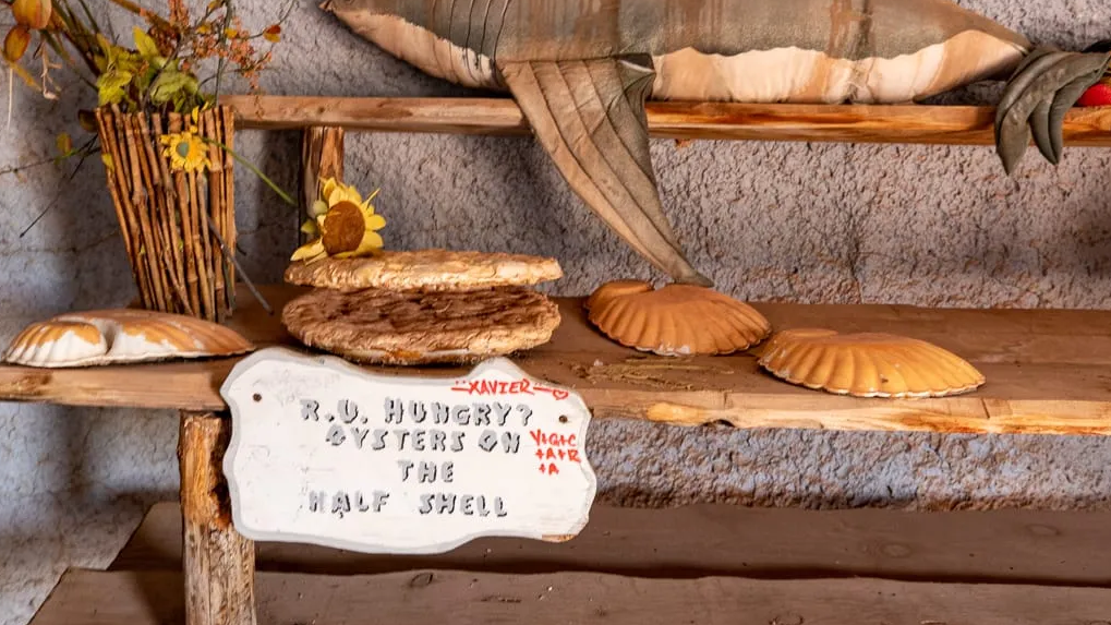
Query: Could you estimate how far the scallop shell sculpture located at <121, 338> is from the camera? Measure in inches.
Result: 33.2 in.
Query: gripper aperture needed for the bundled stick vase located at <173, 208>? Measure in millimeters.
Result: 98 mm.
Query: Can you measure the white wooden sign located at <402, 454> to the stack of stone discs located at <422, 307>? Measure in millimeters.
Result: 122 mm.
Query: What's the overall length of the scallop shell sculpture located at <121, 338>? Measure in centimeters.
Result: 18.8 cm.
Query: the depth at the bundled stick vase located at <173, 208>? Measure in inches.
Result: 35.3 in.
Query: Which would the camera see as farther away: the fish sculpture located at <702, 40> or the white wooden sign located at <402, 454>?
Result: The fish sculpture.
